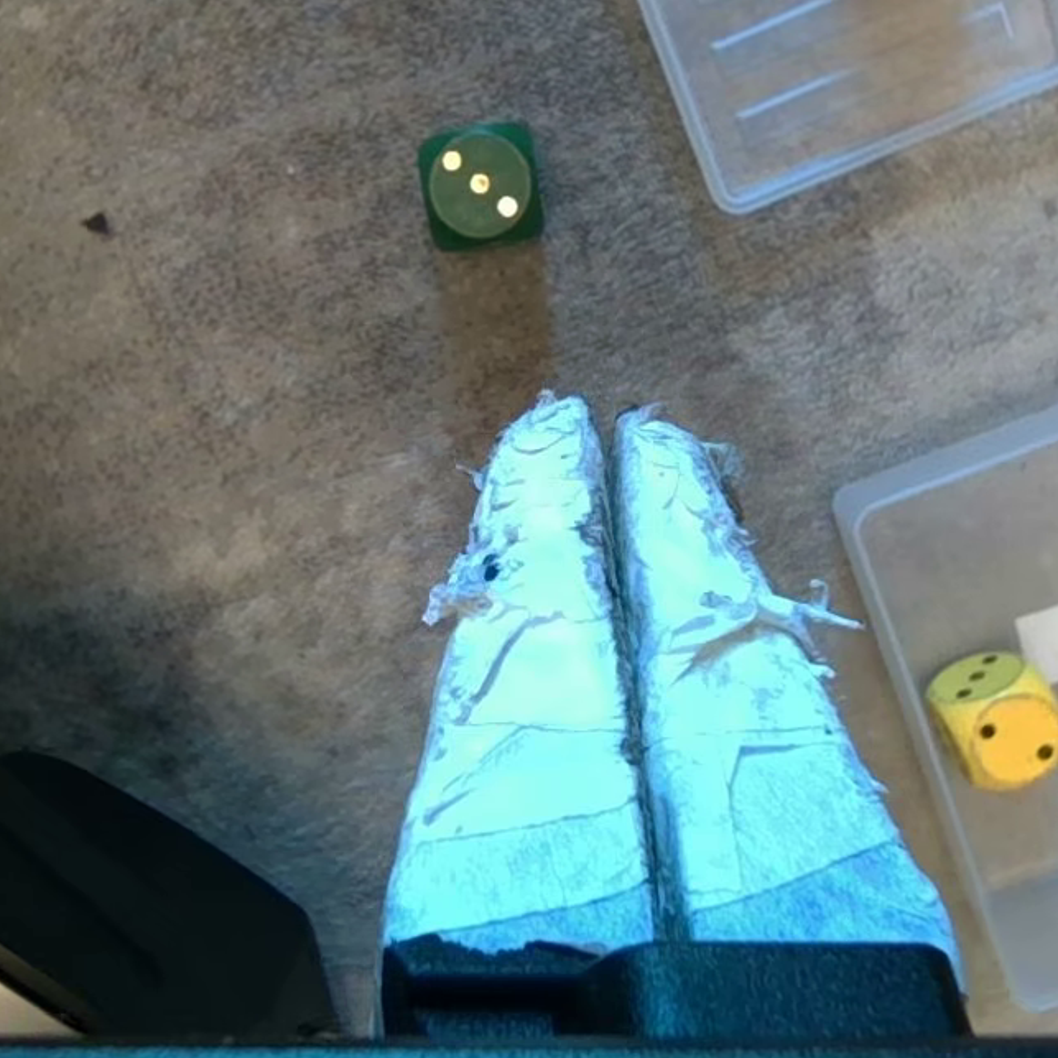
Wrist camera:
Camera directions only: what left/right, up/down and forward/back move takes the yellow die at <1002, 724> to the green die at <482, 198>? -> Left: 10 in; up: 9 in; back: 2 in.
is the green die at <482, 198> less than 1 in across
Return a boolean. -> False
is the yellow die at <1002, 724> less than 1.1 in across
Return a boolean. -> False
